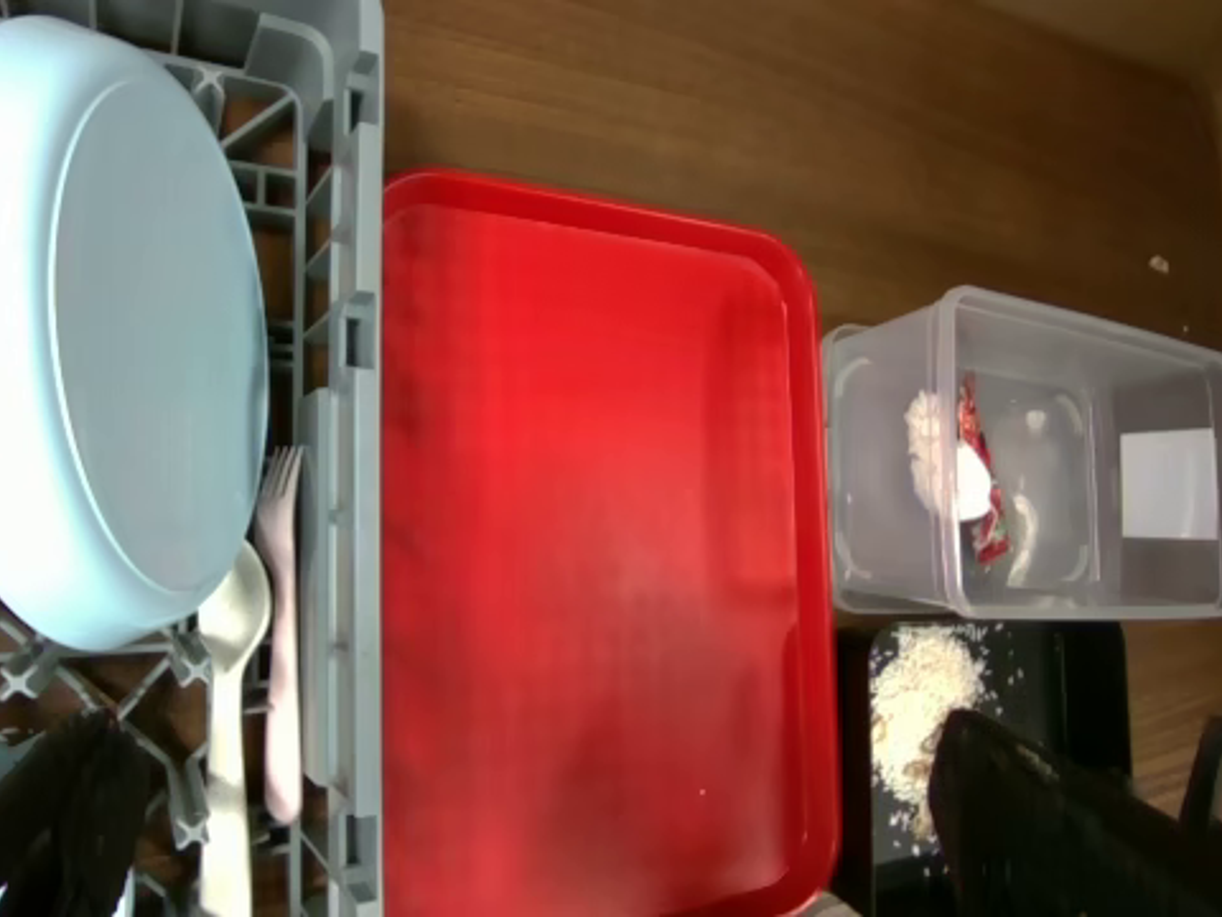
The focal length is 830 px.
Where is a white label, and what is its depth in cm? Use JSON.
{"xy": [1167, 459], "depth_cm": 59.4}
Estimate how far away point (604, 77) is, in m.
0.477
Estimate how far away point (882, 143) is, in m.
0.579
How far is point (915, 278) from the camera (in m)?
0.584
